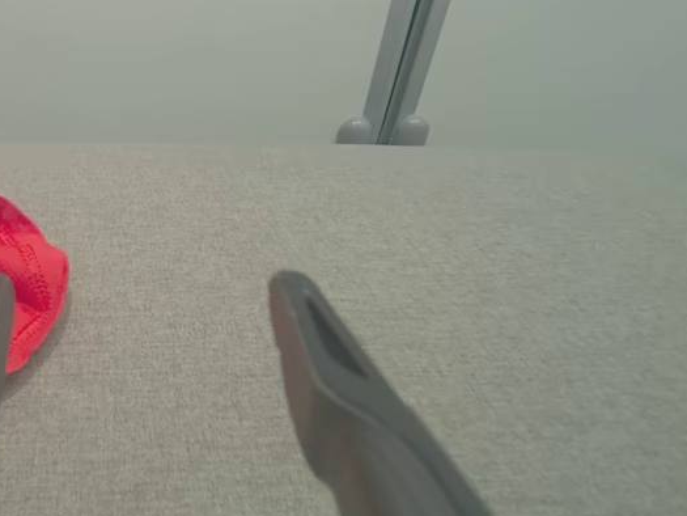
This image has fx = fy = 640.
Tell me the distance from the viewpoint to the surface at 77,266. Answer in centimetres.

25

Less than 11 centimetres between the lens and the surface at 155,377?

no

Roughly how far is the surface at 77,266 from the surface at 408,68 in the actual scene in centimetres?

60

